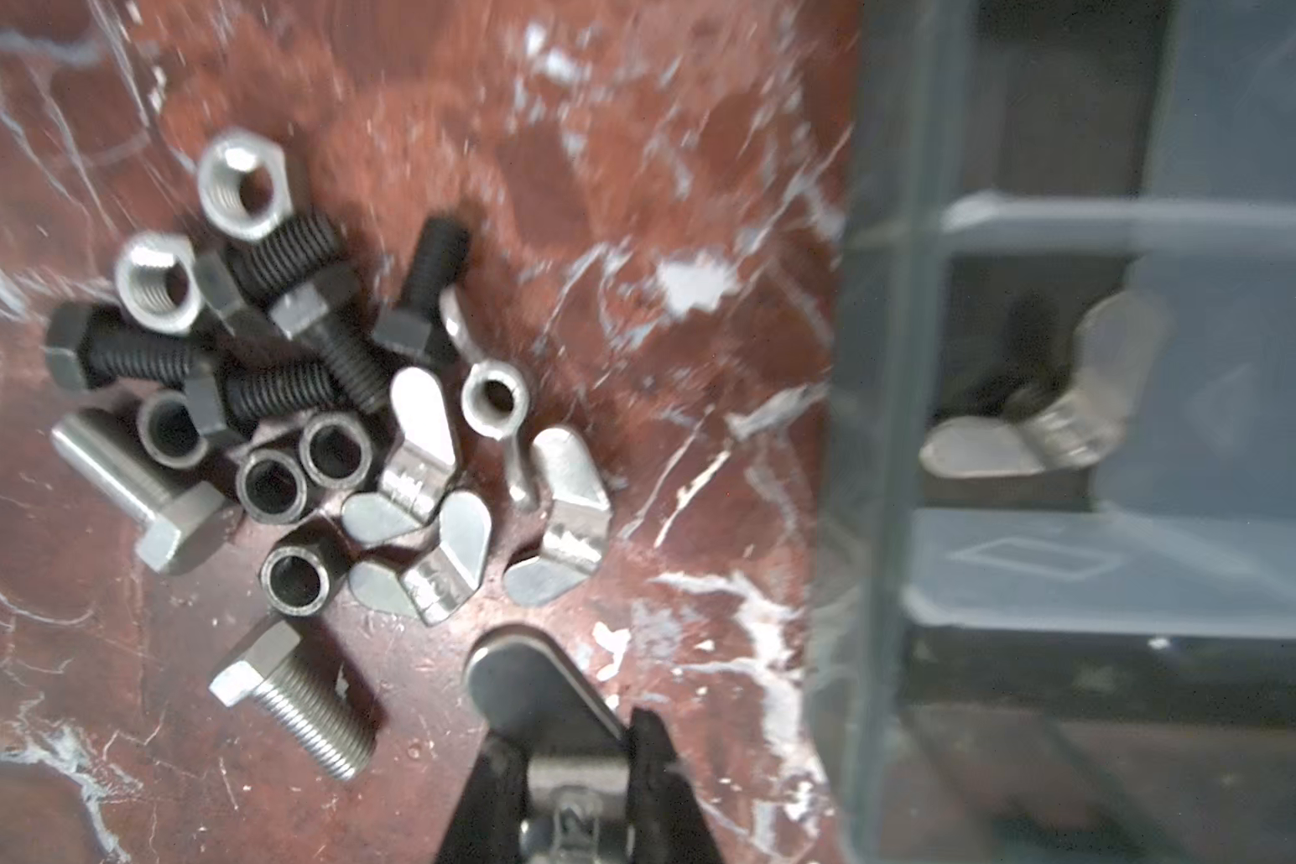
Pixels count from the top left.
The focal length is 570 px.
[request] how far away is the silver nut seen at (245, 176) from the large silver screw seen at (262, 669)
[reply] Close to 12.6 cm.
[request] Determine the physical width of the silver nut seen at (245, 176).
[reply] The silver nut seen at (245, 176): about 2.5 cm.
